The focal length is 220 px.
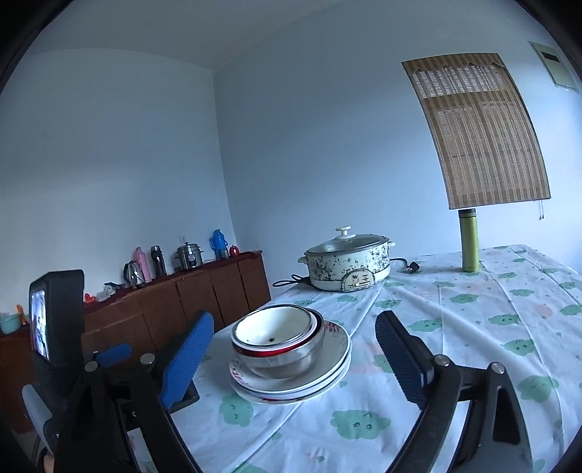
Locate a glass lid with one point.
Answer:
(358, 243)

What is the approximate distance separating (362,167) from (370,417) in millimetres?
2059

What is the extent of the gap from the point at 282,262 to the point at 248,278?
0.440 m

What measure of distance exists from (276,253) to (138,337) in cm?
179.2

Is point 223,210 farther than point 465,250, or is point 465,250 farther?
point 223,210

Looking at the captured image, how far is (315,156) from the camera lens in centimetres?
215.0

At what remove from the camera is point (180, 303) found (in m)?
1.821

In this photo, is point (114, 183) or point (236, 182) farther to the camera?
point (236, 182)

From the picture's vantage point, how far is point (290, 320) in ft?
1.066

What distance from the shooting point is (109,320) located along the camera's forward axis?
4.056ft

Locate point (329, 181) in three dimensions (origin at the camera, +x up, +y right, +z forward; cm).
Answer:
(69.0, 36.0, 213.0)

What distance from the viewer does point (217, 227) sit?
9.138ft

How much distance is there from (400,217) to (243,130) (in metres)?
2.199

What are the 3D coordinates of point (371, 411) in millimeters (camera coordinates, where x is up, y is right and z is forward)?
(-184, 89, 195)

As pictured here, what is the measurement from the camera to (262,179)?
257.7cm

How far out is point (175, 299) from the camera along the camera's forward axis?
5.866ft

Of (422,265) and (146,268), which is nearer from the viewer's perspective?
(422,265)

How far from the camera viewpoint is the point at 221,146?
285.8cm
